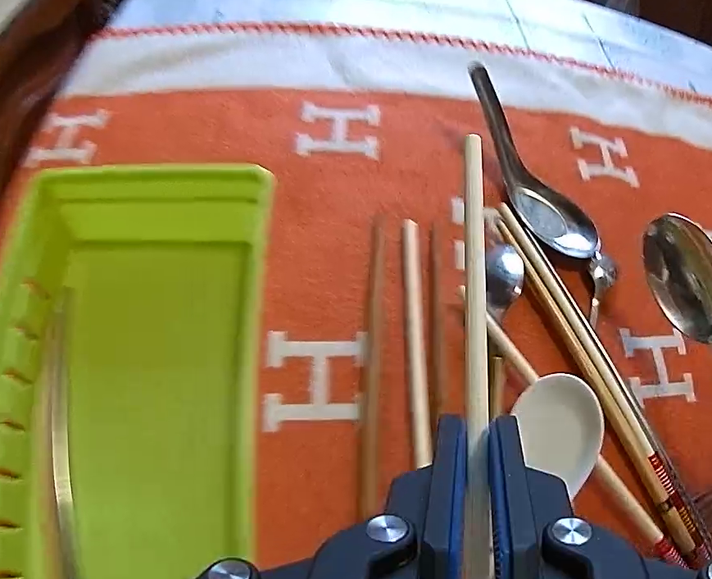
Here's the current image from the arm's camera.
From where the picture was taken, the white ceramic spoon seen at [556, 430] is about 0.19m away.
Checking the spot at [50, 343] against the spot at [48, 142], the one with less depth is the spot at [50, 343].
The metal soup spoon seen at [536, 193] has a depth from the camera of 0.27m.
The depth of the spot at [410, 87] minus the depth of the spot at [354, 247] comes out to 0.06m.
The depth of the spot at [505, 339] is 0.22m.
The distance separating the spot at [410, 87] and the metal soup spoon seen at [536, 193] is roughly 0.11m.
